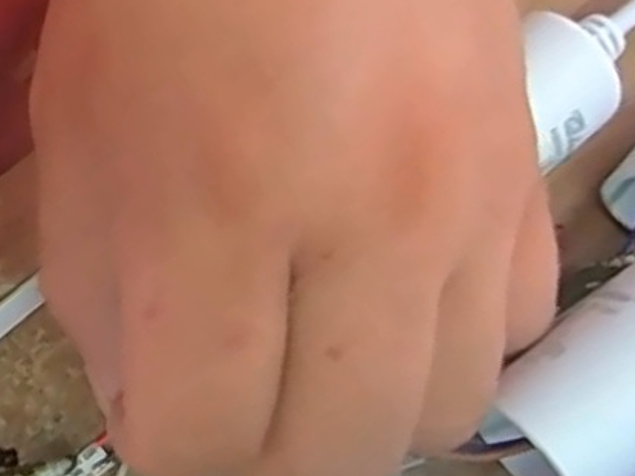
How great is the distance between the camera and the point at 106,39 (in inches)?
4.82

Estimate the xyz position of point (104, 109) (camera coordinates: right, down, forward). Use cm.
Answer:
(-3.2, -1.9, 12.8)

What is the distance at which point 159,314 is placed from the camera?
0.12m

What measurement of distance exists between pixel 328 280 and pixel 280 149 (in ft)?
0.07

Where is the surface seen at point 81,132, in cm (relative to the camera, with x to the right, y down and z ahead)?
(-3.8, -1.7, 13.6)

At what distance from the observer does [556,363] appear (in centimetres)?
15.4

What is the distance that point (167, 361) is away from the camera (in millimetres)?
121

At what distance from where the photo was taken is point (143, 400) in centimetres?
12.6

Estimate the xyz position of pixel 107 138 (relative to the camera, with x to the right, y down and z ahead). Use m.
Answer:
(-0.032, -0.015, 0.129)

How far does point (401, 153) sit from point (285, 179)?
0.02 meters

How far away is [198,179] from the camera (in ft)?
0.36

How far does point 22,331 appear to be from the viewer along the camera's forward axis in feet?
0.59

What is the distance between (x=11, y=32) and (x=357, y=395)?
0.484 feet

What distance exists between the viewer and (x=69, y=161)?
14.2cm

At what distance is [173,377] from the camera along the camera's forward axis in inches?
4.78
